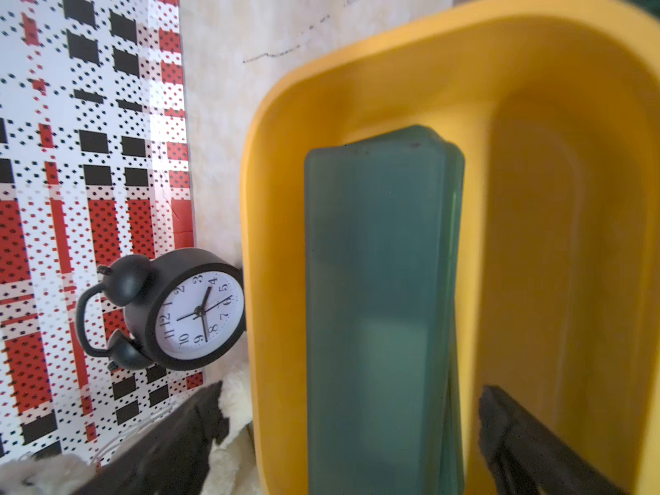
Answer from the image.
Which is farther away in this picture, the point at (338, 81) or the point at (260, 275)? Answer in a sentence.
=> The point at (260, 275) sits farther back.
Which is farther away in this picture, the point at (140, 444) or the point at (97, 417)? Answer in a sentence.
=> The point at (97, 417) sits farther back.
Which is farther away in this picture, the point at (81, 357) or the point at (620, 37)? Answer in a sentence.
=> The point at (81, 357) sits farther back.
